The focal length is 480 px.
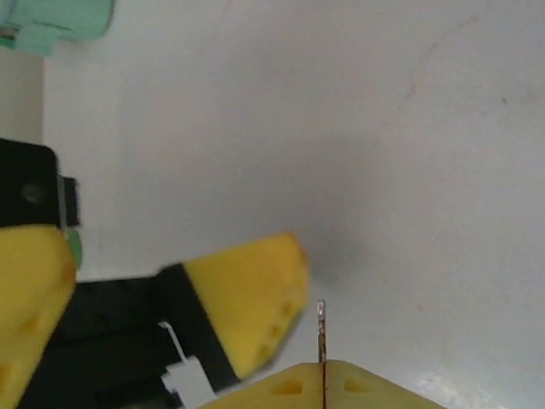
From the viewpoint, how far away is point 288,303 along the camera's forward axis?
0.631 feet

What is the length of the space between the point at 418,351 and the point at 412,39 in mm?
141

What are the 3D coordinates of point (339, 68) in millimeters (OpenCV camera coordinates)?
(35, -70, 246)

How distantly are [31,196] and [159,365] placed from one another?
0.282 feet

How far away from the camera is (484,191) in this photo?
186mm

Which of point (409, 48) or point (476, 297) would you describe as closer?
point (476, 297)

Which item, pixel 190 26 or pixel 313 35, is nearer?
pixel 313 35

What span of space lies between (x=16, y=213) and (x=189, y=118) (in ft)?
0.60

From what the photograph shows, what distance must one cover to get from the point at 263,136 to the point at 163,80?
138mm

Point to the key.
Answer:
(321,331)

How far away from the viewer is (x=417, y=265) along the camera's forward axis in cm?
21.1

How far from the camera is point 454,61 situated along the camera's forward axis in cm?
19.6

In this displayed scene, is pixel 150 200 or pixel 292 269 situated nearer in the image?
pixel 292 269

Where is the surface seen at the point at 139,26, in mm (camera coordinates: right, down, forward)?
(-112, -152, 419)

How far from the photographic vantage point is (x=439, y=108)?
0.20m

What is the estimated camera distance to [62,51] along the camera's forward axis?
0.57 m

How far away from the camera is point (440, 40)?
0.20 m

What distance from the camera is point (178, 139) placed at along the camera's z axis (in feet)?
1.23
